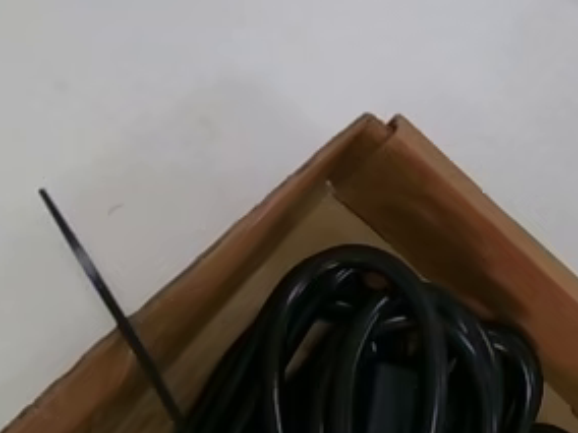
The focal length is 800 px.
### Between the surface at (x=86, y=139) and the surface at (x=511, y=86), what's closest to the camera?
surface at (x=86, y=139)

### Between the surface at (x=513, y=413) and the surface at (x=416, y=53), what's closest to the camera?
surface at (x=513, y=413)

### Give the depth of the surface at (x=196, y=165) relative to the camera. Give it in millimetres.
266

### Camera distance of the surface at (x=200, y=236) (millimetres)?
260

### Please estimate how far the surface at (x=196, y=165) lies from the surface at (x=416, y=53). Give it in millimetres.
98

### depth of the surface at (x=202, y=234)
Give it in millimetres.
260

